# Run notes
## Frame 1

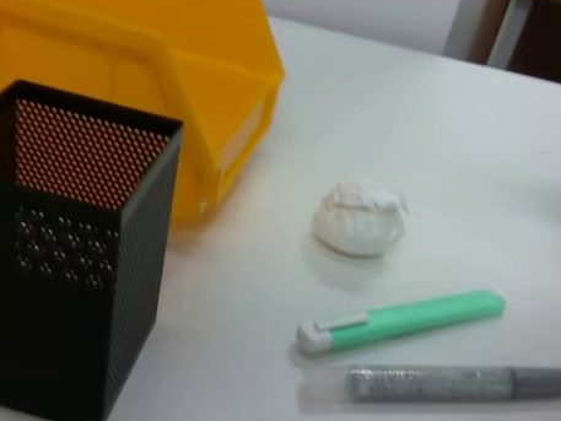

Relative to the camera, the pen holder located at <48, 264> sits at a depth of 0.25m.
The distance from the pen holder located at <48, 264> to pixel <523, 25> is 1.94m.
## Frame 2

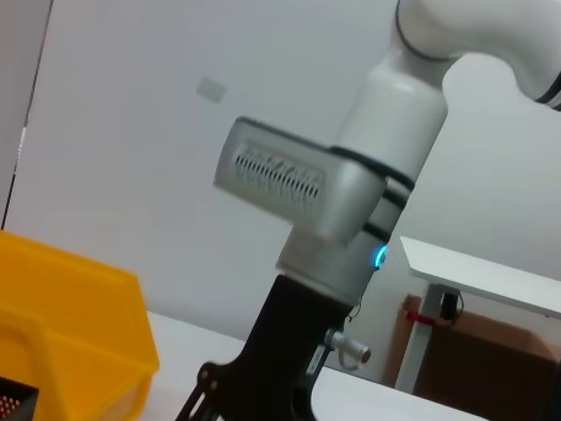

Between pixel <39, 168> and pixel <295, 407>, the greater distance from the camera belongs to pixel <39, 168>.
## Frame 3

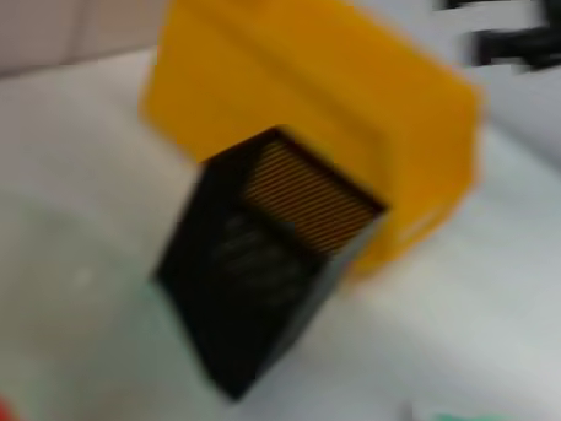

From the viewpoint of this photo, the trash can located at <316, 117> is 0.44m away.
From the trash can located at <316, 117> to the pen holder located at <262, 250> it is 0.13m.
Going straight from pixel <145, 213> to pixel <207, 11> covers 0.13m.
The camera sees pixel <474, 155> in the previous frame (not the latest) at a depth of 2.50m.
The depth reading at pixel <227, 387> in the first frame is 0.32m.
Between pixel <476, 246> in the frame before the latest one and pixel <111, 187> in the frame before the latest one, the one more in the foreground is pixel <111, 187> in the frame before the latest one.
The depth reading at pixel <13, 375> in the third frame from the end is 0.28m.
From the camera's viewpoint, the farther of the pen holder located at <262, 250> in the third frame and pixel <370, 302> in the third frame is pixel <370, 302> in the third frame.
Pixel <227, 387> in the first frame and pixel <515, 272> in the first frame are 0.20m apart.
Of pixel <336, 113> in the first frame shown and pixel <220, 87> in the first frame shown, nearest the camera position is pixel <220, 87> in the first frame shown.
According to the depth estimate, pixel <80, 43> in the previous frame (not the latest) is 0.80m from the camera.
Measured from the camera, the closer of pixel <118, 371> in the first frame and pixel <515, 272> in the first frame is pixel <118, 371> in the first frame.
